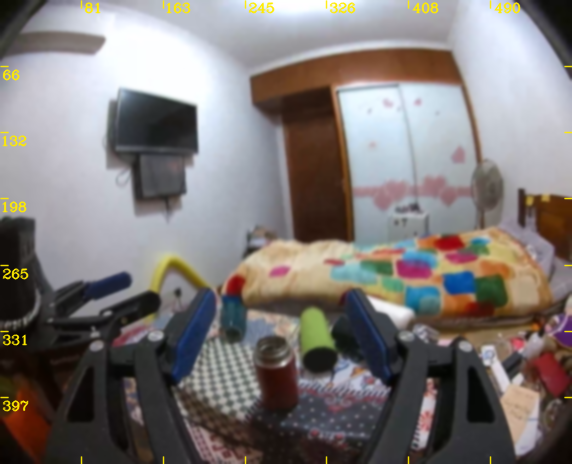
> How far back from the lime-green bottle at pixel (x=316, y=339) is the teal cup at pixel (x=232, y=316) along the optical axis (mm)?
approximately 135 millimetres
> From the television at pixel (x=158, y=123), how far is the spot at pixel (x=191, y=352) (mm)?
approximately 1617 millimetres
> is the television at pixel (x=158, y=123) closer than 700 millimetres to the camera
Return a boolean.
false
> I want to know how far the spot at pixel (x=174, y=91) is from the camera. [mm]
approximately 1373 millimetres
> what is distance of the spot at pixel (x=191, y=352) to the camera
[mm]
approximately 80 millimetres
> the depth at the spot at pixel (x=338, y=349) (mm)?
approximately 422 millimetres
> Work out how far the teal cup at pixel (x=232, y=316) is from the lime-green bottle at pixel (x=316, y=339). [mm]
approximately 229 millimetres
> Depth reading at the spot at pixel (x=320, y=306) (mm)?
approximately 835 millimetres
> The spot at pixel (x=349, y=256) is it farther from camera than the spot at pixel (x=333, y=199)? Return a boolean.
false
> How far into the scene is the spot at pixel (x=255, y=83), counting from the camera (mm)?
approximately 2345 millimetres
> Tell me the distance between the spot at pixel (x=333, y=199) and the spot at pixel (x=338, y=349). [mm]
approximately 2679 millimetres
